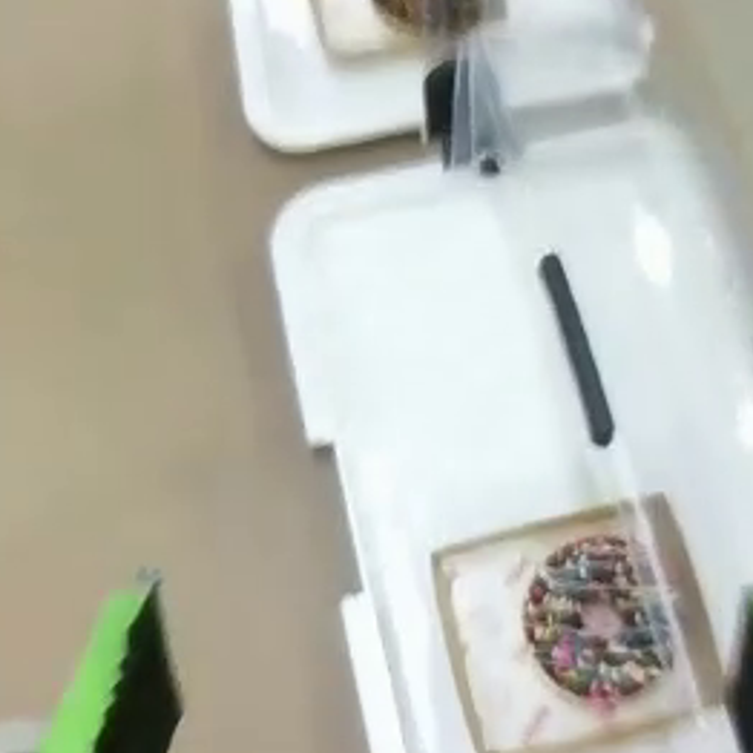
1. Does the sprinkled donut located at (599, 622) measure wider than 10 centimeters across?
Nope.
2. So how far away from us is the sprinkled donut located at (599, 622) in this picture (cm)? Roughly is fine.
58
